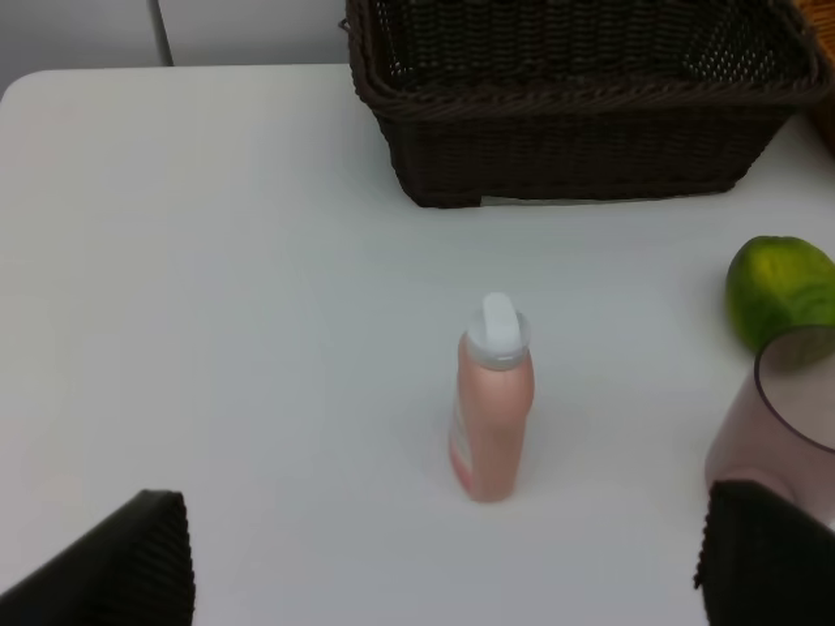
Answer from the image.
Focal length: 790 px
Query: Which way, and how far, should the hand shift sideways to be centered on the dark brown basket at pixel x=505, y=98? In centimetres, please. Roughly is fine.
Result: Right by 4 cm.
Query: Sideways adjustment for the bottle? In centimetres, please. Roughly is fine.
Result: Right by 3 cm.
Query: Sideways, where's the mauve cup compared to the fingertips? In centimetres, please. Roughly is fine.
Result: Right by 14 cm.
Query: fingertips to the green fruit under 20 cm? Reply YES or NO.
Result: NO.
